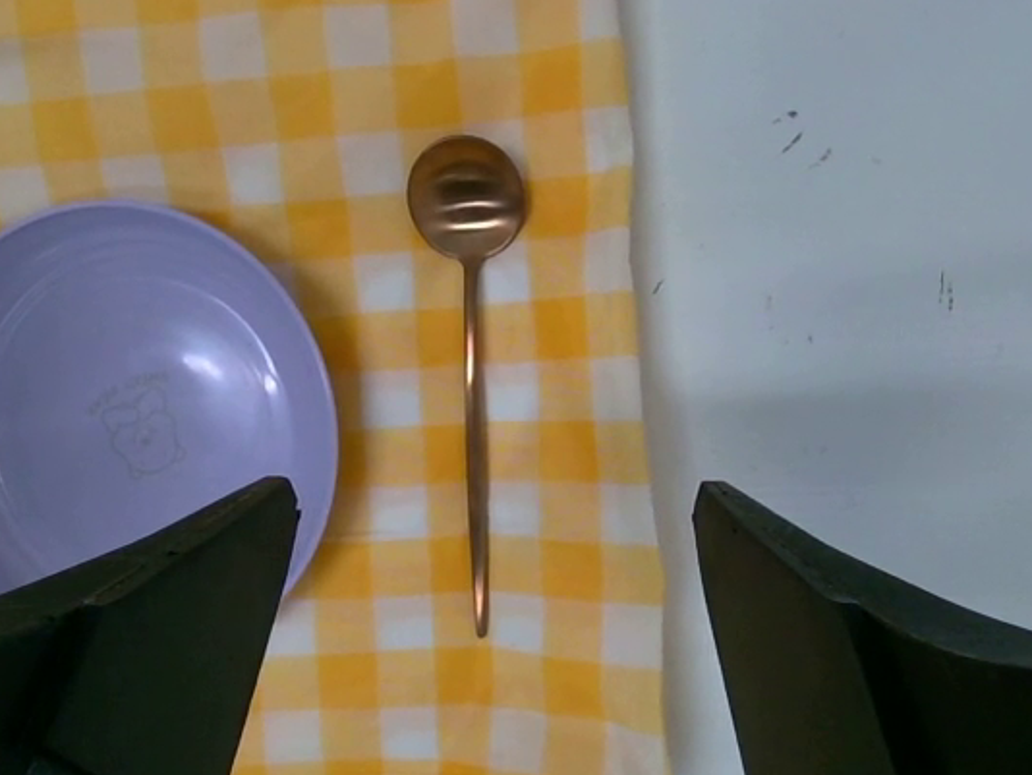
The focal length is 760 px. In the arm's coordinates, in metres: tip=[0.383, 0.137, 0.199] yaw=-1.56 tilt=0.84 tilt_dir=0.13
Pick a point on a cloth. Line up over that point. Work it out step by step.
Cloth: at (261, 87)
Where the gripper would land: (561, 432)
Offset right in the picture ≈ -0.127 m
Offset up in the picture ≈ 0.144 m
Picture right, in the arm's axes = (cos(yaw), sin(yaw)) = (cos(-1.56), sin(-1.56)) = (0.011, -1.000)
Picture up, in the arm's axes = (-sin(yaw), cos(yaw)) = (1.000, 0.011)
Move = offset right · picture right + offset up · picture up = -0.127 · (0.011, -1.000) + 0.144 · (1.000, 0.011) = (0.143, 0.129) m
Goal = tip + move = (0.383, 0.137) + (0.143, 0.129) = (0.526, 0.266) m
Length of the move = √(0.143² + 0.129²) = 0.193 m
Already lined up (within 0.02 m)? 0.193 ≥ 0.02, so no
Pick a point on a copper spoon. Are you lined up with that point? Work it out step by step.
Copper spoon: at (462, 192)
Where the gripper would land: (561, 432)
Offset right in the picture ≈ -0.040 m
Offset up in the picture ≈ 0.096 m
Picture right, in the arm's axes = (cos(yaw), sin(yaw)) = (cos(-1.56), sin(-1.56)) = (0.011, -1.000)
Picture up, in the arm's axes = (-sin(yaw), cos(yaw)) = (1.000, 0.011)
Move = offset right · picture right + offset up · picture up = -0.040 · (0.011, -1.000) + 0.096 · (1.000, 0.011) = (0.096, 0.041) m
Goal = tip + move = (0.383, 0.137) + (0.096, 0.041) = (0.479, 0.178) m
Length of the move = √(0.096² + 0.041²) = 0.104 m
Lined up (within 0.02 m)? 0.104 ≥ 0.02, so no
